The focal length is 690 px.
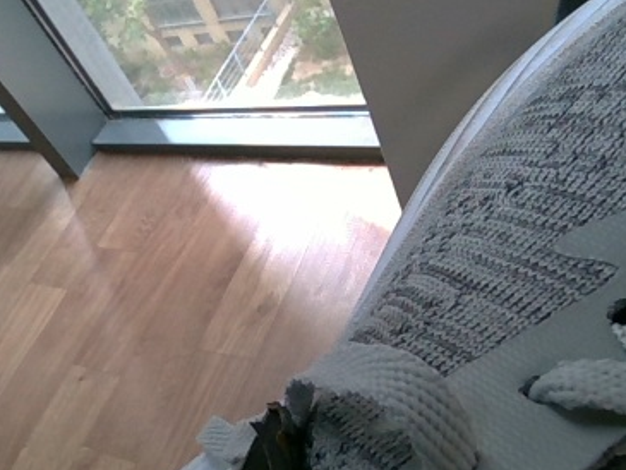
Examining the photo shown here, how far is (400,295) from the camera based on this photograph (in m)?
0.103

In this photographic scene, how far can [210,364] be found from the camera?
1006 mm

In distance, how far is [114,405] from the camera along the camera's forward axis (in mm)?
1006

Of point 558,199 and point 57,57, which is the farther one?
point 57,57

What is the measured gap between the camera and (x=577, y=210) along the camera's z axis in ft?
0.314

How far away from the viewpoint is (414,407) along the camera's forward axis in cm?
7.3

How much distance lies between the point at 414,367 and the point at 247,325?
3.202ft

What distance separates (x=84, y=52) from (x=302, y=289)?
2.482 ft

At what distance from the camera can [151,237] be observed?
49.62 inches

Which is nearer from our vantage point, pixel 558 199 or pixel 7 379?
pixel 558 199

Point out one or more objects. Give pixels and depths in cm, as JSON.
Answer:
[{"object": "held shoe", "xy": [546, 168], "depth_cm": 10.4}]

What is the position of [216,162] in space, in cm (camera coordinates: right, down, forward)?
(-19.2, -14.4, 136.2)

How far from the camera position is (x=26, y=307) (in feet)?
4.056

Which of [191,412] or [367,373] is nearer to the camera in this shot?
[367,373]

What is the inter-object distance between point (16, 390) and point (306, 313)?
0.515 meters

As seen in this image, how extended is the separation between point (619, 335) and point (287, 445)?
4.0 centimetres

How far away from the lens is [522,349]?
8.3 cm

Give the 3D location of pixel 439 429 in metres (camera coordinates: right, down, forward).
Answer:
(0.013, 0.020, 0.072)
